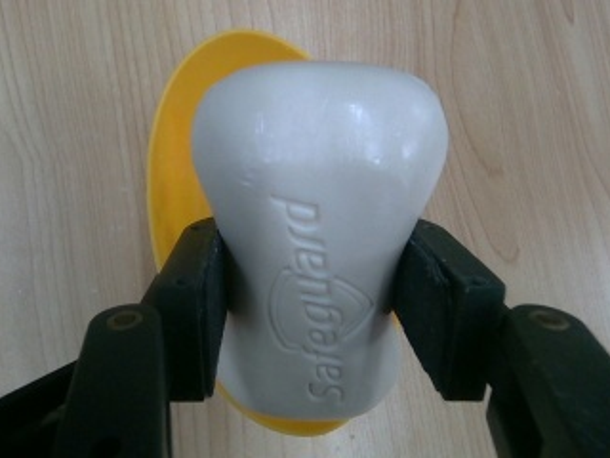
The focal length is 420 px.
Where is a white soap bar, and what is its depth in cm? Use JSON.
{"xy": [319, 142], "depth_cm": 7.7}
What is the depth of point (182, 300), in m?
0.070
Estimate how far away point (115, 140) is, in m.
0.180
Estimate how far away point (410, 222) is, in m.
0.087
